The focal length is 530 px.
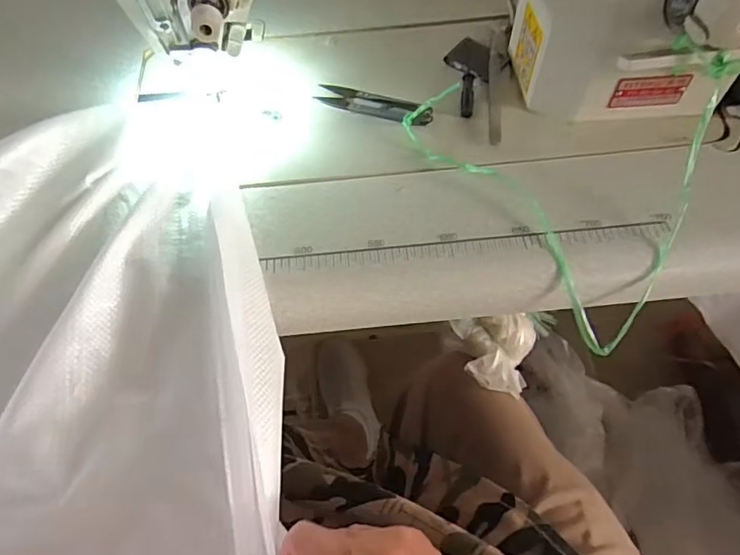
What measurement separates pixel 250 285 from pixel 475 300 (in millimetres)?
151

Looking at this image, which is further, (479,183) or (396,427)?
(396,427)

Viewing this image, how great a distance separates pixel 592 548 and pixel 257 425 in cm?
29.1

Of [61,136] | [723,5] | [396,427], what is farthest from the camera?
[396,427]

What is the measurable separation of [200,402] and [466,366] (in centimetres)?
30.0

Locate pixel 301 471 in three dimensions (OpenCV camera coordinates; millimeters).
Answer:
(-57, 161, 440)

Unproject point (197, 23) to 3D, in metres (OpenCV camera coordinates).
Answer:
(-0.095, -0.140, 0.292)

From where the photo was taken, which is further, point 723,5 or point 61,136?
point 61,136

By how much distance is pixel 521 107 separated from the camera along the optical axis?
0.425 meters

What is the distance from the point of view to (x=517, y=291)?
0.364 metres

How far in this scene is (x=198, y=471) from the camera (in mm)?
273

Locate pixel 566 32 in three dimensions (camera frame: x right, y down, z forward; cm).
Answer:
(13.4, -16.7, 36.6)

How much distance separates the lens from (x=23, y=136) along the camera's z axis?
348 mm

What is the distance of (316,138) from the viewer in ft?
1.367

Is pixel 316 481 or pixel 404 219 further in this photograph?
pixel 316 481

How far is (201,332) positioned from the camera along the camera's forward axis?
0.310m

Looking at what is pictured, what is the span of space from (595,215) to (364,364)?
1.950 feet

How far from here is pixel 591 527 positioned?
422 millimetres

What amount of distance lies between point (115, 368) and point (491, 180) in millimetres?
278

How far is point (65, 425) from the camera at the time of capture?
0.926 ft

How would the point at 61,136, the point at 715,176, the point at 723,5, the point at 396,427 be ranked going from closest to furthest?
the point at 723,5 → the point at 61,136 → the point at 715,176 → the point at 396,427

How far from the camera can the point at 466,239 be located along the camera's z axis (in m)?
0.367

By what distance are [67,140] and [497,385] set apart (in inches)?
16.49
